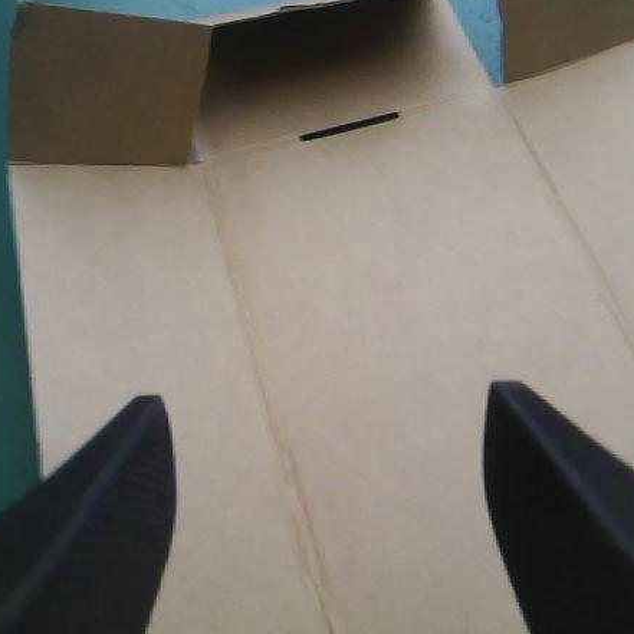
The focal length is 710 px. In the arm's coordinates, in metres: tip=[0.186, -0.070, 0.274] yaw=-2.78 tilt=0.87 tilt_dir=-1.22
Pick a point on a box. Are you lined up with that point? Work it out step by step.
Box: at (411, 275)
Going straight down, the gripper lands at: (324, 565)
Error right in the picture: about 0.048 m
Error up in the picture: about 0.135 m
Picture right, in the arm's axes = (cos(yaw), sin(yaw)) = (cos(-2.78), sin(-2.78)) = (-0.935, -0.354)
Picture up, in the arm's axes = (-sin(yaw), cos(yaw)) = (0.354, -0.935)
Move = error right * picture right + error up * picture up = 0.048 * (-0.935, -0.354) + 0.135 * (0.354, -0.935) = (0.003, -0.143) m
Goal = tip + move = (0.186, -0.070) + (0.003, -0.143) = (0.189, -0.213) m
Length of the move = sqrt(0.003^2 + (-0.143)^2) = 0.143 m
Lined up (within 0.02 m)? 0.143 >= 0.02, so no
